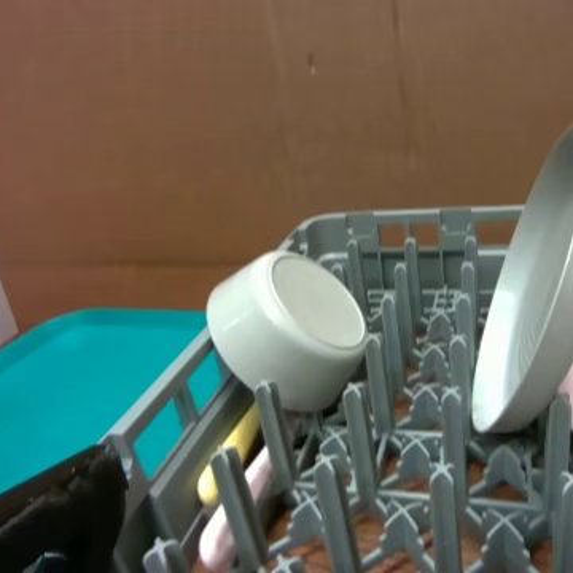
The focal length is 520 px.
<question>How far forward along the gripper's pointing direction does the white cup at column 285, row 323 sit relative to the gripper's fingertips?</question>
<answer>20.6 cm</answer>
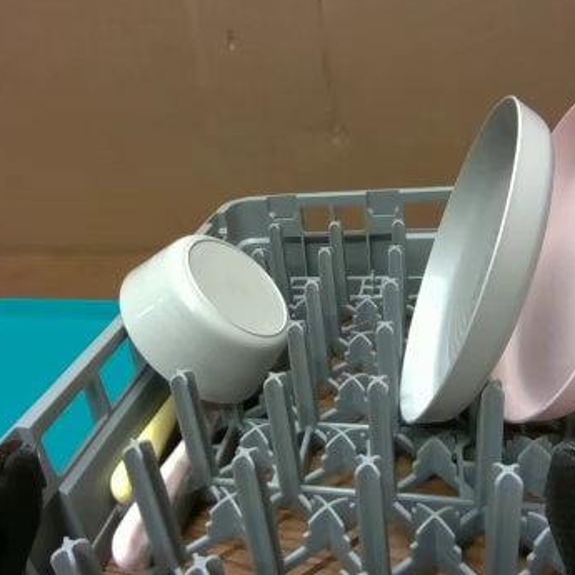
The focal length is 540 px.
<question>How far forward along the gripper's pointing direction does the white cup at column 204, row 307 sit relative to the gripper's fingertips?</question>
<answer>20.6 cm</answer>
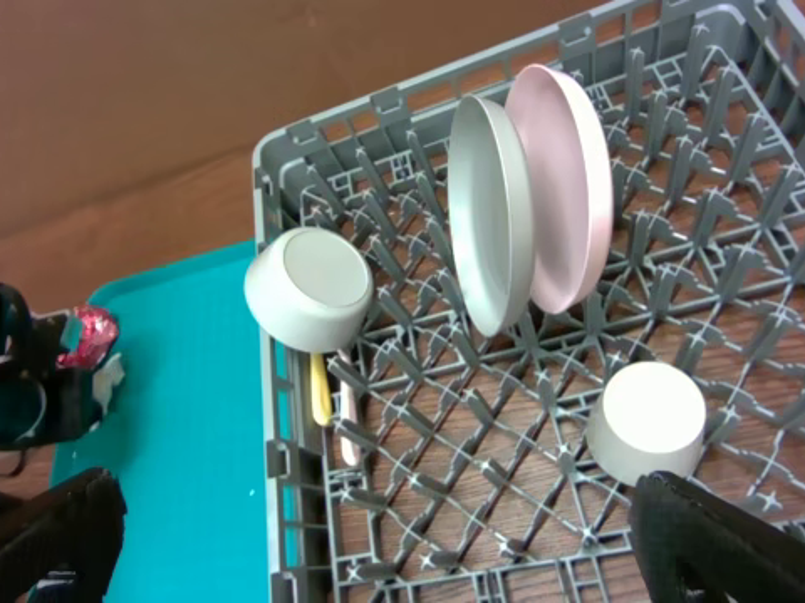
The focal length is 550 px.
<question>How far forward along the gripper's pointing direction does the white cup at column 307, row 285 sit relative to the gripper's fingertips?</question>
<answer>34.8 cm</answer>
